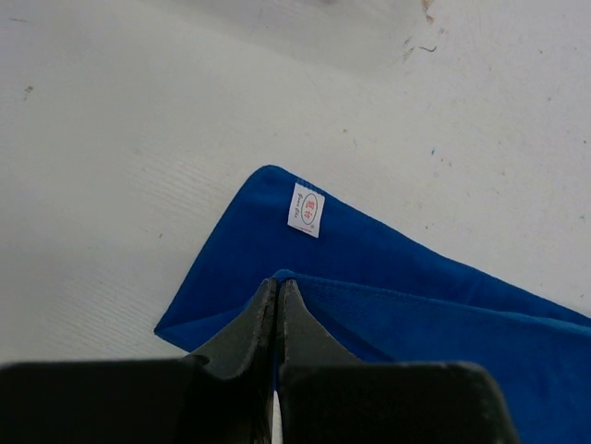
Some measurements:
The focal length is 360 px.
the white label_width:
2.4 cm.
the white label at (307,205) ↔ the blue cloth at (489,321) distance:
17.7 cm.
